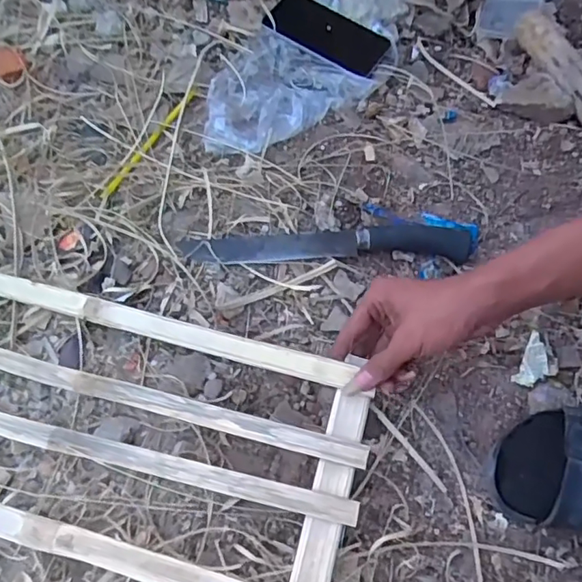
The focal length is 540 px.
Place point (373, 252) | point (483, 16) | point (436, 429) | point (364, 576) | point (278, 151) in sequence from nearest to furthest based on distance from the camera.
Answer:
point (364, 576) → point (436, 429) → point (373, 252) → point (278, 151) → point (483, 16)

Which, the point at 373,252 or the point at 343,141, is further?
the point at 343,141

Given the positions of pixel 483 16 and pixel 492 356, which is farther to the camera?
pixel 483 16

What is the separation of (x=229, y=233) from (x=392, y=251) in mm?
171

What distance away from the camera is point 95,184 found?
0.59 meters

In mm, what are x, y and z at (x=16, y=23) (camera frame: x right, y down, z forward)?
(-358, -348, 703)

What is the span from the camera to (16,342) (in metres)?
0.50

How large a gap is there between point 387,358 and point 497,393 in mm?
141

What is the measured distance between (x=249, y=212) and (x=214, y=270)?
82 millimetres

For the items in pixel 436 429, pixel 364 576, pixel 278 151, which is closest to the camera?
pixel 364 576

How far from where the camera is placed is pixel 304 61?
702mm

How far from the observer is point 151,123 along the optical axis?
24.90 inches

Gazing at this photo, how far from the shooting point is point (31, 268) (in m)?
0.54

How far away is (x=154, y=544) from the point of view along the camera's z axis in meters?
0.43

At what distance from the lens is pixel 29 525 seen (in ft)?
1.33

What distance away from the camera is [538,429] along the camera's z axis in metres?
0.45

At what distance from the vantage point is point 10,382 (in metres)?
0.49

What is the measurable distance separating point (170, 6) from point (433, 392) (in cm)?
61.1

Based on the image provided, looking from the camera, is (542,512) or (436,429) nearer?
(542,512)

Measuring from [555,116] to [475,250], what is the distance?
0.726 ft

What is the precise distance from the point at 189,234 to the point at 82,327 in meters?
0.14

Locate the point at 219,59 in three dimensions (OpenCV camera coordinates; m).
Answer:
(-0.092, -0.296, 0.693)

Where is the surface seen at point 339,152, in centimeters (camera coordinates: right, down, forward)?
(5.7, -16.1, 62.7)
